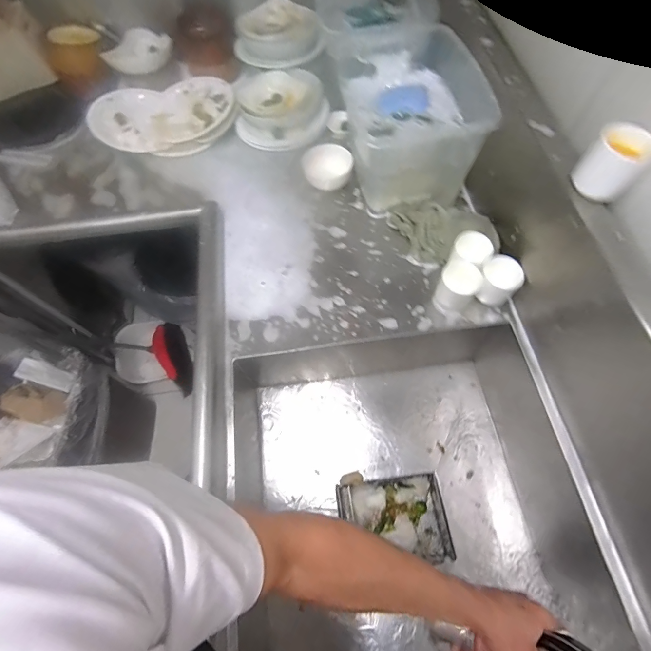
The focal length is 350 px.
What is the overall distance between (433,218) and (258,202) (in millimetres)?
386

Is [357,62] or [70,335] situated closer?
[357,62]

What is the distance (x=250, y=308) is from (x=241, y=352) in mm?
91

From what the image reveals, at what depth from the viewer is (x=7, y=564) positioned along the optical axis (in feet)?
0.420

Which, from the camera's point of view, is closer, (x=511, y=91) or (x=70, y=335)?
(x=511, y=91)

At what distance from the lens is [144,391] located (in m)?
1.480

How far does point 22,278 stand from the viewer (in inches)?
43.53

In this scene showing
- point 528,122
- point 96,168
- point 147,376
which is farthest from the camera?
point 147,376

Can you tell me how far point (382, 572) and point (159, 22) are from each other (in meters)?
1.453

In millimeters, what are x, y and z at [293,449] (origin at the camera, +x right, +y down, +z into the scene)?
(-70, 269, 759)

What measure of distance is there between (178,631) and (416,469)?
24.12 inches

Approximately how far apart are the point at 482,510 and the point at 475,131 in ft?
2.313

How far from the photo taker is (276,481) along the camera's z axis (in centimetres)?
72.6

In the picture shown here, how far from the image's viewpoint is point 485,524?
0.679m

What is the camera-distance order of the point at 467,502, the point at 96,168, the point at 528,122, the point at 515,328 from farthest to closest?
1. the point at 96,168
2. the point at 467,502
3. the point at 515,328
4. the point at 528,122

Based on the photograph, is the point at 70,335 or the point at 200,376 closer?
the point at 200,376

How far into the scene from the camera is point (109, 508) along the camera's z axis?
0.173 meters

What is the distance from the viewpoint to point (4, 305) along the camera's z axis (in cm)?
99.8

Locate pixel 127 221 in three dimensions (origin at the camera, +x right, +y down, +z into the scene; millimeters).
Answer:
(-399, -209, 708)

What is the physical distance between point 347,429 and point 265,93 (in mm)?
850

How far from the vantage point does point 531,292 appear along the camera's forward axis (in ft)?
1.890

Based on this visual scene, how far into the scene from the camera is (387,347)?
2.589 ft

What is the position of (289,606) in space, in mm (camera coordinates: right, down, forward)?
(-66, 521, 652)
